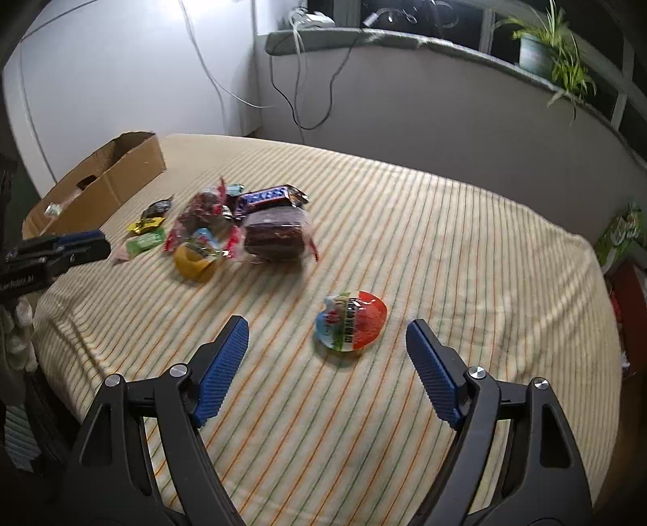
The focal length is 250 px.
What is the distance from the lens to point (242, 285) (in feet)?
0.612

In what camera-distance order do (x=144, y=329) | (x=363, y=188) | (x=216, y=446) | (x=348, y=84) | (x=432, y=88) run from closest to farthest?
(x=216, y=446), (x=144, y=329), (x=363, y=188), (x=432, y=88), (x=348, y=84)

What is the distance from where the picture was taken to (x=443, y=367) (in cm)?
7.1

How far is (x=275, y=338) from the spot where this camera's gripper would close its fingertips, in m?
0.048

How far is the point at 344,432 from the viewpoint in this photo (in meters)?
0.116

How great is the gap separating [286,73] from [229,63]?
0.541ft

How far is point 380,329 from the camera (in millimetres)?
156

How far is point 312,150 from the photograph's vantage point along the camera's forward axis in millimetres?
326

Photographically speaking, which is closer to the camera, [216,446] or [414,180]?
[216,446]

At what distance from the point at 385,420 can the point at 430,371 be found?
0.068m

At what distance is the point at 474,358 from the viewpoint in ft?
0.460

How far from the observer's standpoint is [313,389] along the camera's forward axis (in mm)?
134

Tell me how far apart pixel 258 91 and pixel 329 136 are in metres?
0.274

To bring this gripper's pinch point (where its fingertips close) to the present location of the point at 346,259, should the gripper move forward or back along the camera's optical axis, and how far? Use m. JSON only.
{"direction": "forward", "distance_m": 0.074}

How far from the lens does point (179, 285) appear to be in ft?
0.600

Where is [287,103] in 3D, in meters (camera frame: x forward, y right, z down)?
(0.626, -0.110, -0.442)

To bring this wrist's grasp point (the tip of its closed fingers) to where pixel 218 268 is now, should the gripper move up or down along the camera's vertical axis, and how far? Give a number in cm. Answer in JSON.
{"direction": "up", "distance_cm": 2.5}

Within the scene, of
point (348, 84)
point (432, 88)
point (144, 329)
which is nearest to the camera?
point (144, 329)

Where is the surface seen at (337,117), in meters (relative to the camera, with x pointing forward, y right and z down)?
(0.605, 0.035, -0.376)

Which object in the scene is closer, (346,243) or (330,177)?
(346,243)

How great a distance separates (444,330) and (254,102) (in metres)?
0.786

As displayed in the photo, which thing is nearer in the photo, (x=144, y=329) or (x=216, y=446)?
(x=216, y=446)

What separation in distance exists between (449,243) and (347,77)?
0.530 meters

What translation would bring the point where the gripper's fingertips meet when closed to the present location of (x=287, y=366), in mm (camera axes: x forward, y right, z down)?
(15, -25, 33)

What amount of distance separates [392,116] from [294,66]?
29.7 centimetres

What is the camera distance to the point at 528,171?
0.451 metres

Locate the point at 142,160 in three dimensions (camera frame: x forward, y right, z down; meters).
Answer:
(0.267, -0.261, -0.136)
